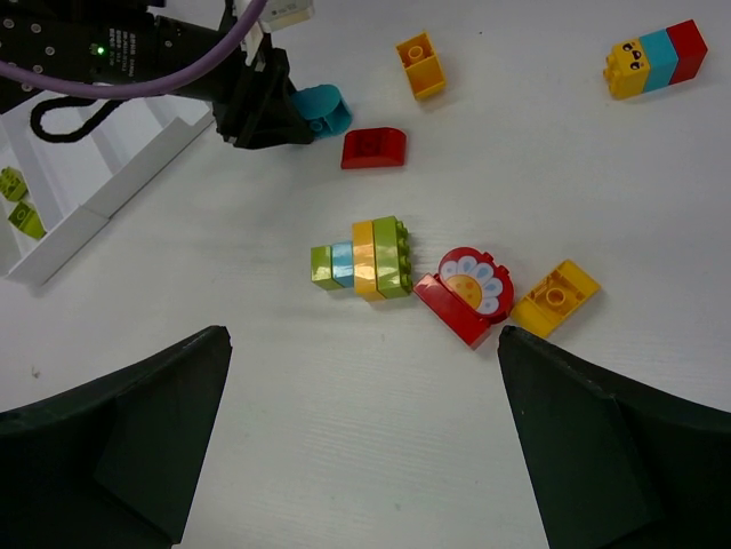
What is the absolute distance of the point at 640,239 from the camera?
0.34m

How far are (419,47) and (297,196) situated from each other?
180 millimetres

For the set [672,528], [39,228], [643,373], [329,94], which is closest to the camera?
[672,528]

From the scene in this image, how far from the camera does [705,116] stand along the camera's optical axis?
0.35 meters

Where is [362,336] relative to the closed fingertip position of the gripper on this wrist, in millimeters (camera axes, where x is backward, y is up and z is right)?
(-242, -35, 1)

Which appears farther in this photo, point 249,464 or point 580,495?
point 249,464

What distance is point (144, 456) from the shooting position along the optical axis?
0.10m

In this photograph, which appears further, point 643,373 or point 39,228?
point 39,228

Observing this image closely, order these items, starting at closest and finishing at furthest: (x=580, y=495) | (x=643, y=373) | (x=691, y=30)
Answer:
(x=580, y=495), (x=643, y=373), (x=691, y=30)

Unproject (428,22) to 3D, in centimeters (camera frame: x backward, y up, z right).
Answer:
(-46.2, 25.9, 7.0)

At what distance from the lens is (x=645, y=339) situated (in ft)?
1.05

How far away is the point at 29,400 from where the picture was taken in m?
0.50

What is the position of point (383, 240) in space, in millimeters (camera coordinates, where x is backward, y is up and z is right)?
(-374, 26, 18)

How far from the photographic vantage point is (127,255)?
51.2cm

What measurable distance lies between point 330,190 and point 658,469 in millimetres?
400

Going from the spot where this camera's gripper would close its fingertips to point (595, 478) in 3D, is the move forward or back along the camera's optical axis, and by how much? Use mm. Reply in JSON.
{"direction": "back", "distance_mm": 63}

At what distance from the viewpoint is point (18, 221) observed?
0.56 m

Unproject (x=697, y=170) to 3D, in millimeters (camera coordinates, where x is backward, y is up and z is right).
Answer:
(-339, 77, 256)

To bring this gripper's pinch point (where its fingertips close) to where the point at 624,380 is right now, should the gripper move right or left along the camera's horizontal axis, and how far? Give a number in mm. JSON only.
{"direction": "right", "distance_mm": 56}

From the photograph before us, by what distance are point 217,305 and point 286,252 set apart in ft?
0.29

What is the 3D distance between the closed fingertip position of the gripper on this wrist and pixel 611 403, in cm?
8.2

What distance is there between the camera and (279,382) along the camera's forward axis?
0.41 m

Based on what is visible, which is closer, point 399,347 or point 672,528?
point 672,528

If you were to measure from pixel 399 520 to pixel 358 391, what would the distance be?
0.334 feet

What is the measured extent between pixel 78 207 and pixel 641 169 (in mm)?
559

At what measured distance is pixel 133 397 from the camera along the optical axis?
0.09m

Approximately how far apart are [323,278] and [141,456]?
294 millimetres
